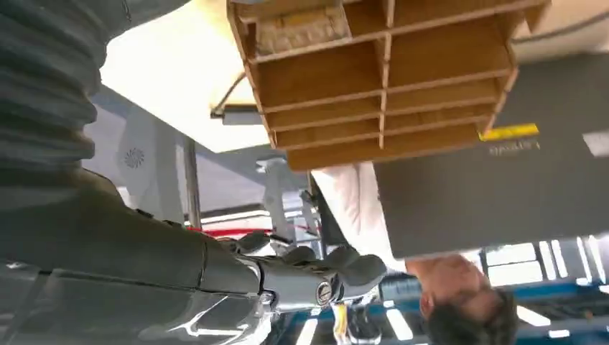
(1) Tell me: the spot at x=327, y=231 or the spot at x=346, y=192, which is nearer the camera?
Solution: When the spot at x=327, y=231 and the spot at x=346, y=192 are compared by distance to the camera, the closer is the spot at x=346, y=192.
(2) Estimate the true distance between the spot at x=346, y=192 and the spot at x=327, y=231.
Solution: The distance separating the spot at x=346, y=192 and the spot at x=327, y=231 is roughly 323mm.
